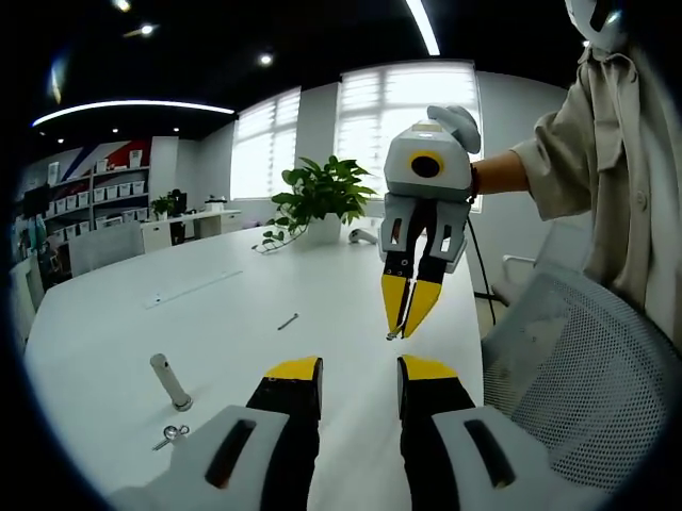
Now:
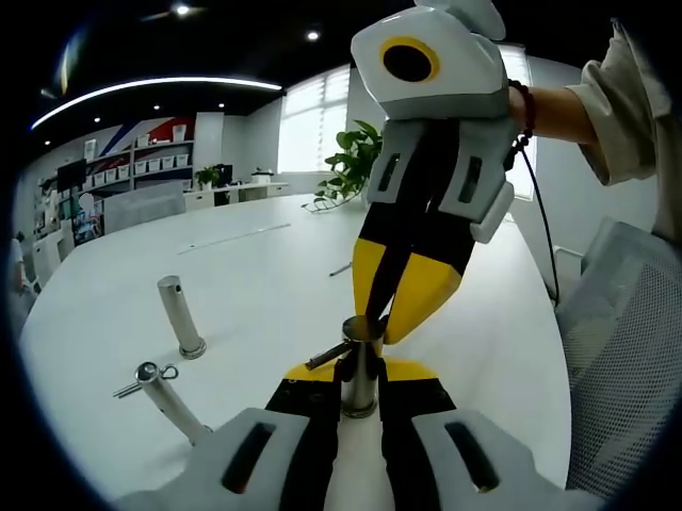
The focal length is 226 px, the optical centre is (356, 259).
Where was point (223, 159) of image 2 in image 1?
[177, 185]
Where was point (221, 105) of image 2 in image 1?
[175, 129]
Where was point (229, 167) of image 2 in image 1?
[183, 195]
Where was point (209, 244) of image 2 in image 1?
[173, 297]
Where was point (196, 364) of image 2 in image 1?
[189, 414]
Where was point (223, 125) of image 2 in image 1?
[177, 149]
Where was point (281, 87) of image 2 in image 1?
[234, 111]
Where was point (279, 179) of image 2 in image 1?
[232, 206]
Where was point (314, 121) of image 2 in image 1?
[265, 146]
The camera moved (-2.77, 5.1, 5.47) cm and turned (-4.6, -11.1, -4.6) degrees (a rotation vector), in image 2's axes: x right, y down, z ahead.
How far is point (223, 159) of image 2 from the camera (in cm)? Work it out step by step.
In image 1: (177, 185)
Lens distortion: too large to triangulate
Estimated depth: about 426.8 cm
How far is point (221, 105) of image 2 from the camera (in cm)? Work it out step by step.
In image 1: (175, 129)
Lens distortion: too large to triangulate
Estimated depth: about 366.4 cm
